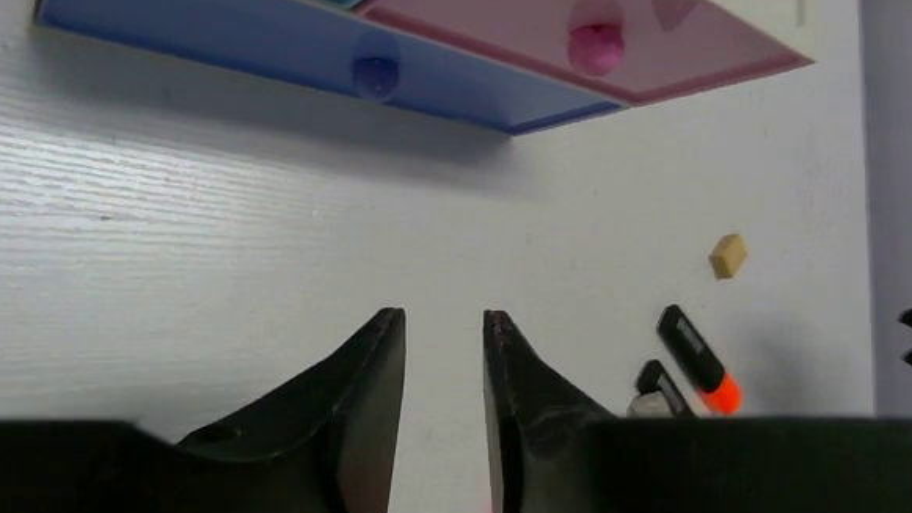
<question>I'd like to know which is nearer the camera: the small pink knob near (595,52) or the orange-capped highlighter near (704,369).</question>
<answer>The nearer one is the small pink knob.</answer>
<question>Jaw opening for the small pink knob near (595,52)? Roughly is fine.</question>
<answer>The small pink knob near (595,52): about 2cm.</answer>
